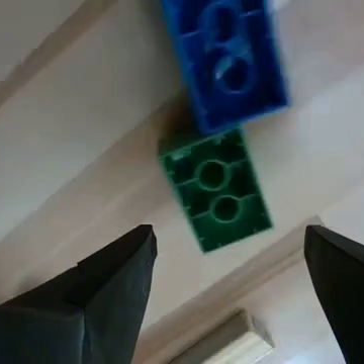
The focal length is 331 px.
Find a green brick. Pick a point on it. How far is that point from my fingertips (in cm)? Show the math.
Where the fingertips would meet: at (236, 240), depth ~ 10.9 cm
Green brick: at (214, 192), depth ~ 12.5 cm
Forward = object depth - fingertip depth = 12.5 - 10.9 = 1.6 cm
Right of the fingertips ~ -0.6 cm
Down from the fingertips ~ -1.5 cm
Distance = sqrt(forward**2 + right**2 + down**2) = sqrt(1.6**2 + (-0.6)**2 + (-1.5)**2) = 2.3 cm
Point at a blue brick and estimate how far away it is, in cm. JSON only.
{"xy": [223, 61], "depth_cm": 10.4}
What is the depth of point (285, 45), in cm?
12.6
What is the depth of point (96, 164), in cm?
13.6
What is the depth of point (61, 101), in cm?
12.3
